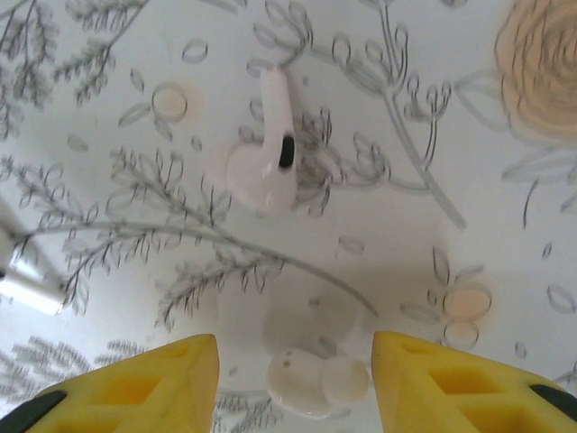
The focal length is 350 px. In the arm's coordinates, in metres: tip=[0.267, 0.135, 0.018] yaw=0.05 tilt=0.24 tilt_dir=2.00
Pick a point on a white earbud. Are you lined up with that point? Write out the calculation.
White earbud: pixel (301, 383)
Spot straight below the gripper: (297, 333)
Gap right in the image ≈ 0.001 m
Gap up in the image ≈ -0.010 m
Image right, in the arm's axes = (cos(yaw), sin(yaw)) = (cos(0.05), sin(0.05)) = (0.999, 0.050)
Image up, in the arm's axes = (-sin(yaw), cos(yaw)) = (-0.050, 0.999)
Move = gap right × image right + gap up × image up = 0.001 × (0.999, 0.050) + (-0.010) × (-0.050, 0.999) = (0.001, -0.010) m
Goal = tip + move = (0.267, 0.135) + (0.001, -0.010) = (0.268, 0.125) m
Distance to move = √(0.001² + (-0.010)²) = 0.010 m
Lined up (within 0.02 m)? 0.010 < 0.02, so yes
